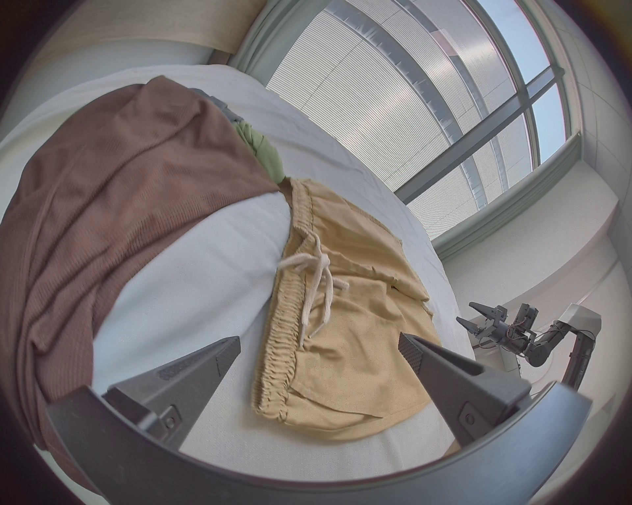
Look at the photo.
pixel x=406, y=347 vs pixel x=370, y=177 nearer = Pixel x=406, y=347.
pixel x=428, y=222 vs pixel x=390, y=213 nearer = Pixel x=390, y=213.
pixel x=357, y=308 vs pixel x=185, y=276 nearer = Pixel x=185, y=276.
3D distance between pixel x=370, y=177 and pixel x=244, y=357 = 98.3 centimeters.
